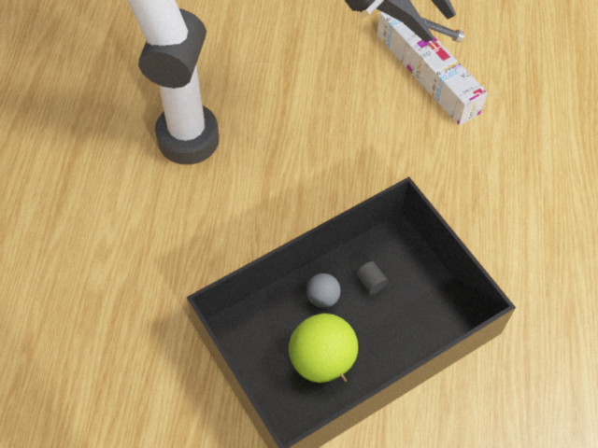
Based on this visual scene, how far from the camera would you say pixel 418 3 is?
126.0 centimetres

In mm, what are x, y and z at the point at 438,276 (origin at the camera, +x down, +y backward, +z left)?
(64, -1035, -168)

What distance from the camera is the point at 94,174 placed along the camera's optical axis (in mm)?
1105

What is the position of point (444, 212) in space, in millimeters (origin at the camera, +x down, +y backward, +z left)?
(-15, -1083, -183)

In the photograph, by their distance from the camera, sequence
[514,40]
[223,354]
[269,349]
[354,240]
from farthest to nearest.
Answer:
1. [514,40]
2. [354,240]
3. [269,349]
4. [223,354]

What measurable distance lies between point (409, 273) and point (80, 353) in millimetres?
397

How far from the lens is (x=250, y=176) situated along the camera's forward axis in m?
1.106

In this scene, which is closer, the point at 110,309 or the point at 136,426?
the point at 136,426

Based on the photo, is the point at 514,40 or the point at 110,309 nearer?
the point at 110,309

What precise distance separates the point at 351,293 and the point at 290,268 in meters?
0.079

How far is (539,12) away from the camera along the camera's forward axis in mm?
1253

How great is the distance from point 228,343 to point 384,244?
0.747ft

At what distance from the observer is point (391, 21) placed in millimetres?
1180

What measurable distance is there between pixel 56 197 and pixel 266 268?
30.0 centimetres

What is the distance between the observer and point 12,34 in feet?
4.005

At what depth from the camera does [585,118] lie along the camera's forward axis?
1.159m

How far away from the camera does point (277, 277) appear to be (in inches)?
40.30
